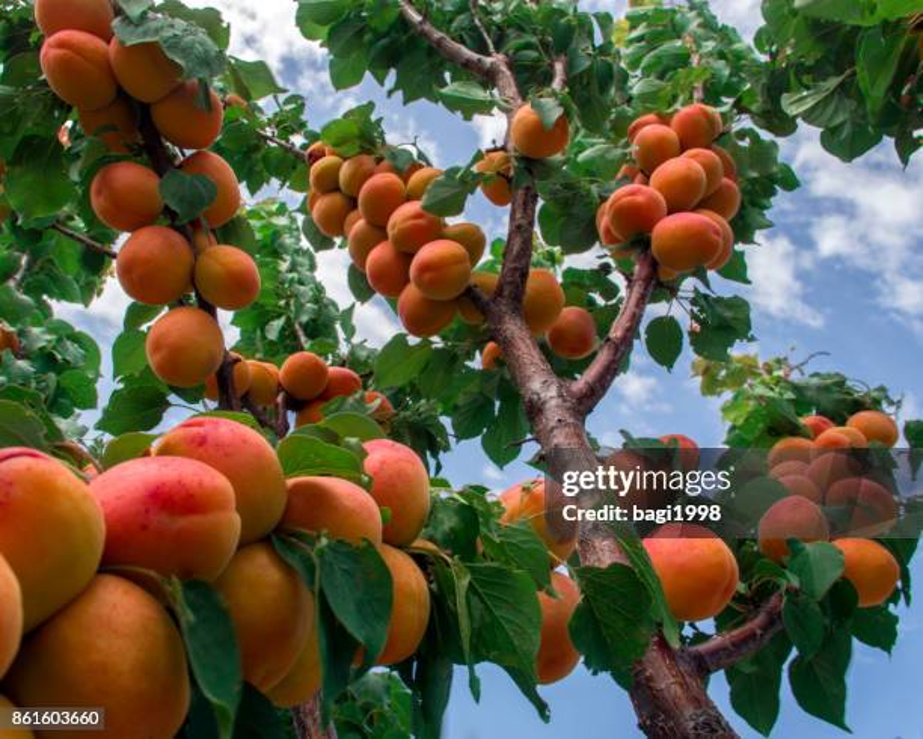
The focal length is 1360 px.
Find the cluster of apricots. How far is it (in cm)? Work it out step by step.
Pixel: (674, 193)
Opposite edges: (664, 279), (688, 106)
Size in pixels = √((688 − 664)² + (279 − 106)²) = 175 px
Actual size ≈ 13.5 cm
Distance from the camera = focal length × actual size / size in pixels = 1360 × 13.5 / 175 = 104.9 cm
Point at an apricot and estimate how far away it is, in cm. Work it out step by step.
Pixel: (266, 613)
Opposite edges: (255, 543), (276, 683)
Size in pixels = √((276 − 255)² + (683 − 543)²) = 142 px
Actual size ≈ 4.9 cm
Distance from the camera = focal length × actual size / size in pixels = 1360 × 4.9 / 142 = 46.9 cm
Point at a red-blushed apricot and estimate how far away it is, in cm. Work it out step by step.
Pixel: (168, 516)
Opposite edges: (91, 489), (239, 540)
Size in pixels = √((239 − 91)² + (540 − 489)²) = 157 px
Actual size ≈ 5.1 cm
Distance from the camera = focal length × actual size / size in pixels = 1360 × 5.1 / 157 = 44.2 cm
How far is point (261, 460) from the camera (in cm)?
47.9
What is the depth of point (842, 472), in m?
1.019
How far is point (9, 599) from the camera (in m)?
0.380
